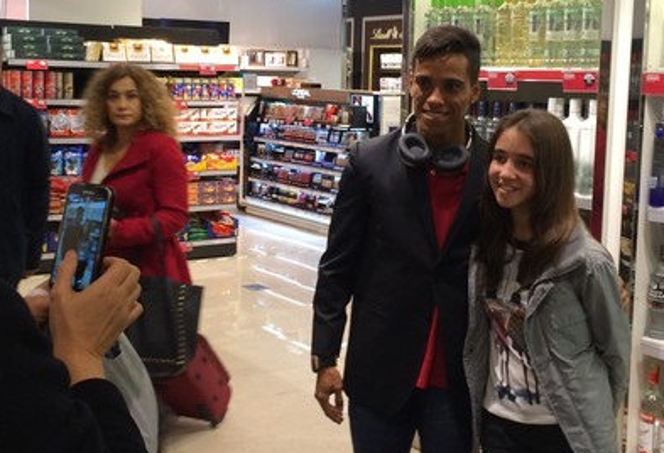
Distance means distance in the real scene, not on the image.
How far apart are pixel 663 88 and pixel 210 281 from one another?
5179 millimetres

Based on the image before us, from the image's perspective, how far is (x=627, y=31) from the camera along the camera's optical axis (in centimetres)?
311

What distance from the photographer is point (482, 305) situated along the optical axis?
7.74ft

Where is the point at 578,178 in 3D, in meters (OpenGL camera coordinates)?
(0.93, 0.18, -3.45)

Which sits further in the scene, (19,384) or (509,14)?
(509,14)

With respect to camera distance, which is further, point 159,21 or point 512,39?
point 159,21

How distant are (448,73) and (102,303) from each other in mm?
1483

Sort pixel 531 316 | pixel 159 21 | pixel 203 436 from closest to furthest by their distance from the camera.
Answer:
pixel 531 316 → pixel 203 436 → pixel 159 21

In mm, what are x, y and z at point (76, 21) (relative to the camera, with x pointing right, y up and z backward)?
(-3165, 2545, -11226)

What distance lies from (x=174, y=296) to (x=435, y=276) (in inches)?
55.8

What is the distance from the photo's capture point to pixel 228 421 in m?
4.58

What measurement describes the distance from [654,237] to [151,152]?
6.86 feet

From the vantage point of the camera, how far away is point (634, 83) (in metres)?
3.06

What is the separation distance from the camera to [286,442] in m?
4.34

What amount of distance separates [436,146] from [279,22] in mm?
13861

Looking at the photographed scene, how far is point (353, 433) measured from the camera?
252 cm

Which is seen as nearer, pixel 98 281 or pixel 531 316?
pixel 98 281

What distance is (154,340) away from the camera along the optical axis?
348 centimetres

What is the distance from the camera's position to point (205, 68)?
8.65 m

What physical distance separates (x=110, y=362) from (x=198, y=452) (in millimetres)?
2509

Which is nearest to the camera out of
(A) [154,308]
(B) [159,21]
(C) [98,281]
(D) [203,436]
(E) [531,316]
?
(C) [98,281]

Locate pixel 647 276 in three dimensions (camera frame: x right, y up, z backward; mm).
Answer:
(1092, -172, -3178)

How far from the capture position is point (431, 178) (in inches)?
97.1
